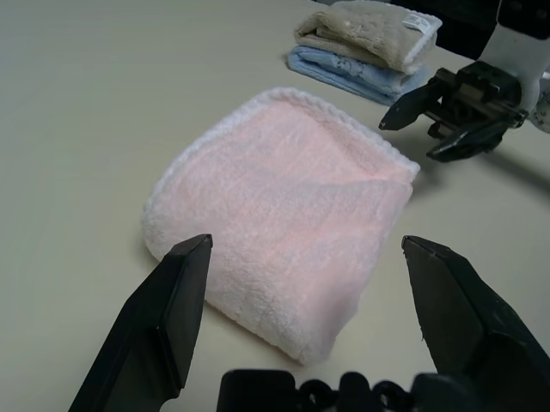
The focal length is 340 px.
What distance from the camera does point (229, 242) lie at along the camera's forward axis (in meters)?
0.187

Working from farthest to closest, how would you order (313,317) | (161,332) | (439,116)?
(439,116) → (313,317) → (161,332)

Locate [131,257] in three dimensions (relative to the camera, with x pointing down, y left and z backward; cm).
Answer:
(3.1, 9.5, -22.6)

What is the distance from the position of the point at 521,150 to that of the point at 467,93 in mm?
201

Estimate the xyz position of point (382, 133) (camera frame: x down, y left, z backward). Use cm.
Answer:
(-9.0, -12.5, -39.1)

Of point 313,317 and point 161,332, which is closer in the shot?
point 161,332

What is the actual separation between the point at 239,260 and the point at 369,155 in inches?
4.57

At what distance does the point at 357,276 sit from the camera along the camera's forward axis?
0.184 metres

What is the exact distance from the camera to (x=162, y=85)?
0.390 metres

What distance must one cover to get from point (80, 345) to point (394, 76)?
0.422 m

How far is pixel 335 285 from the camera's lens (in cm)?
18.1

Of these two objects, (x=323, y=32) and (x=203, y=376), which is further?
(x=323, y=32)

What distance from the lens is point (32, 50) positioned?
399 mm

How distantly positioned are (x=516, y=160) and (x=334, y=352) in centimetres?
35.3

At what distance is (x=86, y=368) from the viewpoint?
0.577 feet

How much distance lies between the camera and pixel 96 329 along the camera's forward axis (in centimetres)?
19.1

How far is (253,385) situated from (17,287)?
20.4cm

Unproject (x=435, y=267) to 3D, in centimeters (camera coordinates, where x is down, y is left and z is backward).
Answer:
(1.6, -4.6, -9.8)

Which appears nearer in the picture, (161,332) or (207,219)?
(161,332)

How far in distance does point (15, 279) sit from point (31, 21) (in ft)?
1.386

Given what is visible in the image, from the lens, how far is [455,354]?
0.271ft

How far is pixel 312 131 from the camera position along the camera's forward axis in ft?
0.779

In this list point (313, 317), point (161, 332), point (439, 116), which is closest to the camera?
point (161, 332)
